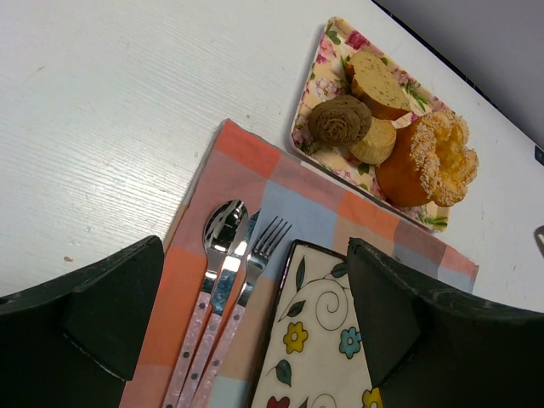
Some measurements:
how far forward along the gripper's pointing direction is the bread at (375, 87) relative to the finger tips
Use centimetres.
around 30.2 cm
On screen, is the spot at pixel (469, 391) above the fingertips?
no
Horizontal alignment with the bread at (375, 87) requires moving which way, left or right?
right
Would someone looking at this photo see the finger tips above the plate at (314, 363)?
yes
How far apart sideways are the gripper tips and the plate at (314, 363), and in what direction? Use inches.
2.4 in to the right
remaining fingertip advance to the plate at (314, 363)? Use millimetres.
around 18 mm
